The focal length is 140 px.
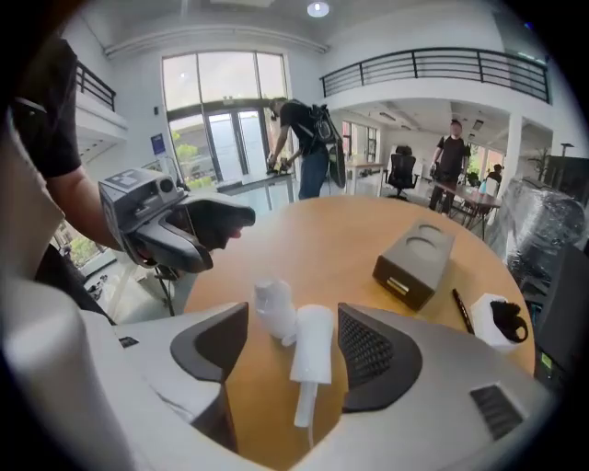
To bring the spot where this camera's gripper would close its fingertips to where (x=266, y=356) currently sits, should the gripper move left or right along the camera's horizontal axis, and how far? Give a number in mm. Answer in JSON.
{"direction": "left", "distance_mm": 41}

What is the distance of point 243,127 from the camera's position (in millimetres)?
3856

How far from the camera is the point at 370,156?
7.561 m

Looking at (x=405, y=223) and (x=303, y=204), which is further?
(x=303, y=204)

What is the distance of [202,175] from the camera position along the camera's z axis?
378.3 centimetres

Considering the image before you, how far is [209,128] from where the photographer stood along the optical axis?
3.273m

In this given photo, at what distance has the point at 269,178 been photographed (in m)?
1.723

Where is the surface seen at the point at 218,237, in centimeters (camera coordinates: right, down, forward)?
(-12.7, 0.6, 22.0)

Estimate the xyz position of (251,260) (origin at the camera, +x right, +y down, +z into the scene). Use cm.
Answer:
(-13.1, 8.2, 42.0)

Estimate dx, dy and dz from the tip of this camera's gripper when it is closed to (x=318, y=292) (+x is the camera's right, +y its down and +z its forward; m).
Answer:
(0.065, 0.082, 0.197)

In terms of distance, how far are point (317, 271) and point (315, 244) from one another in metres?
0.120

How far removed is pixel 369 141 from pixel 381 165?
648.7 cm

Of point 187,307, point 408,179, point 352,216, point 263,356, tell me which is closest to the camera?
point 263,356

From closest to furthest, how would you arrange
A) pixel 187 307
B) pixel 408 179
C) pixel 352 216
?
1. pixel 187 307
2. pixel 352 216
3. pixel 408 179

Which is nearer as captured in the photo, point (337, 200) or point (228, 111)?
point (337, 200)

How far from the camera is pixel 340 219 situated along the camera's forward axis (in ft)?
1.919

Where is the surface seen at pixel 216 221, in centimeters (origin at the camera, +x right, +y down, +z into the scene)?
(-12.4, -2.2, 20.8)

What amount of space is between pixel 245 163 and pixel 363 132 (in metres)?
6.784

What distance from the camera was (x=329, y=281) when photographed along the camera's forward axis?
32.5cm

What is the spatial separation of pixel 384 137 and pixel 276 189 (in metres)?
7.816

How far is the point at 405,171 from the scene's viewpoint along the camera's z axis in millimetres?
2606

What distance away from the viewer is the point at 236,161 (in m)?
4.253

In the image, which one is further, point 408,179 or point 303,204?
point 408,179

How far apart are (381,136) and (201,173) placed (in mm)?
9772

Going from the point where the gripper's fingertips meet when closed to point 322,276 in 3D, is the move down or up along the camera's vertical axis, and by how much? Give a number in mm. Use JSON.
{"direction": "down", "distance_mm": 54}

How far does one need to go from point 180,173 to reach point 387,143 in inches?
409.82

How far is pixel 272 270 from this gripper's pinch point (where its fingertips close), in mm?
279
